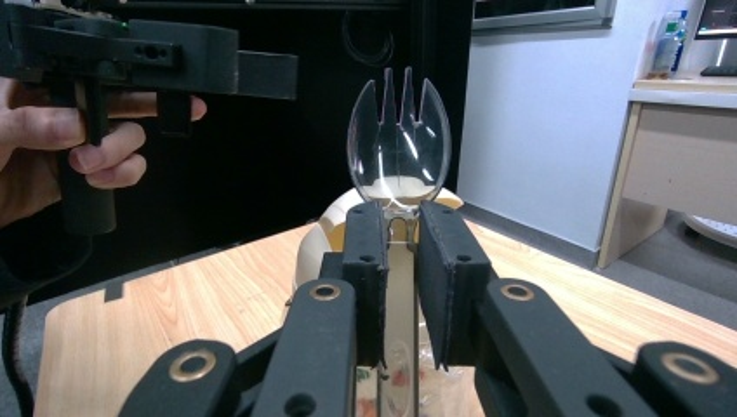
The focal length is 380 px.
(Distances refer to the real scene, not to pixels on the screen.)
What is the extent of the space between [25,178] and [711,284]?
193.8 centimetres

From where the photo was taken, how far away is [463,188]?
2.05 metres

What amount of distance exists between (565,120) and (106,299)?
1578mm

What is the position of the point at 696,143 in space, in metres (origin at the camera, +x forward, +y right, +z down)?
(1.186, 1.038, -0.205)

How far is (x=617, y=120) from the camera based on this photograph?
4.389ft

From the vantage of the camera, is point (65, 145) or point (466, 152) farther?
point (466, 152)

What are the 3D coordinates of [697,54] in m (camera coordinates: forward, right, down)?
(1.576, 1.384, -0.644)

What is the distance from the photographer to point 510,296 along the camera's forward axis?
6.6 cm

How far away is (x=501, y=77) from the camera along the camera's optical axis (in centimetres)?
168.1

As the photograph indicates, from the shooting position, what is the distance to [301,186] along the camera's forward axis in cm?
159.2

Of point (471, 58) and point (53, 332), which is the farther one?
point (471, 58)

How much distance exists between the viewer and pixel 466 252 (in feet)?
0.24

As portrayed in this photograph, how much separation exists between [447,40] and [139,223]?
4.607 ft

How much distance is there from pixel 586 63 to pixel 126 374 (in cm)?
160.3

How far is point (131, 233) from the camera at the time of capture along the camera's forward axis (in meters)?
1.29

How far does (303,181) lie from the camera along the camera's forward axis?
5.211 feet

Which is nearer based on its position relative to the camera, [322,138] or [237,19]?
[237,19]

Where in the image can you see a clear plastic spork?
[398, 138]
